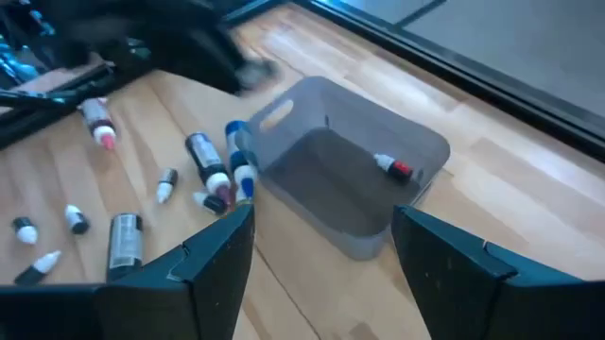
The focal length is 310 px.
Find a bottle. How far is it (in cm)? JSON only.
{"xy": [198, 144], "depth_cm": 40.8}
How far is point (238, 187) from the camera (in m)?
0.381
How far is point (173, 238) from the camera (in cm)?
37.2
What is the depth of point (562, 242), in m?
0.303
